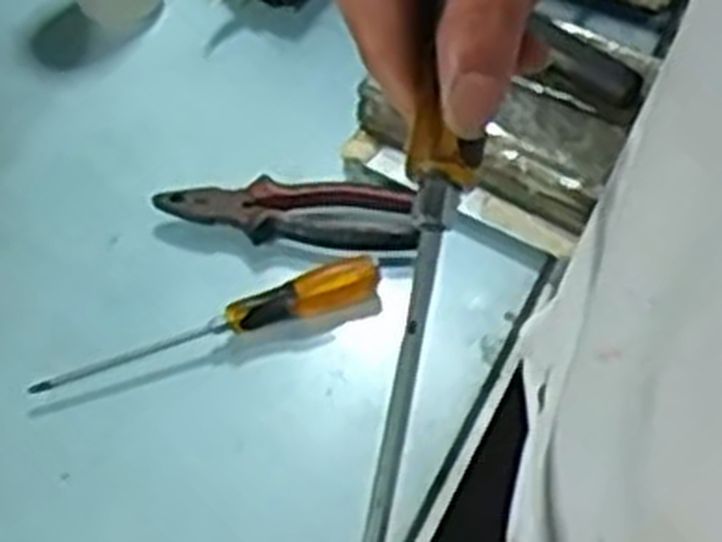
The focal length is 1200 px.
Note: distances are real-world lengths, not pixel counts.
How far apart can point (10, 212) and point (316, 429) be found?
0.295 meters

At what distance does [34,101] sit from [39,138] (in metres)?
0.040

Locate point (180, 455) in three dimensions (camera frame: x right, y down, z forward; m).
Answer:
(-0.117, 0.121, 0.788)

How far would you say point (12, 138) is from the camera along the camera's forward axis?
95.2 centimetres

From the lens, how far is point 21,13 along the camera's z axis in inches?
48.09

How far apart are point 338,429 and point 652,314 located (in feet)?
1.614

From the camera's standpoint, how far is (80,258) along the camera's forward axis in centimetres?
87.9

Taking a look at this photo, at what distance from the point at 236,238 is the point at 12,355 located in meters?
0.174

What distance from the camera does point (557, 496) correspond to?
15.00 inches

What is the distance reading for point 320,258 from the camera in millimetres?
852

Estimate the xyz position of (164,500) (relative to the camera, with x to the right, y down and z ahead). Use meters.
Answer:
(-0.126, 0.147, 0.773)

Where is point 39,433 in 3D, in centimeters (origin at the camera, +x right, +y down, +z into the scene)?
(-21.1, 10.7, 79.9)

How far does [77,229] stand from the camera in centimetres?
89.4

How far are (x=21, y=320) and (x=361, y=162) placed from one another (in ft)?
0.886

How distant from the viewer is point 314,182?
0.896 meters

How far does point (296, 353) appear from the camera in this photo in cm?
81.9

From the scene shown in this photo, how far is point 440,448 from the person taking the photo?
30.55 inches
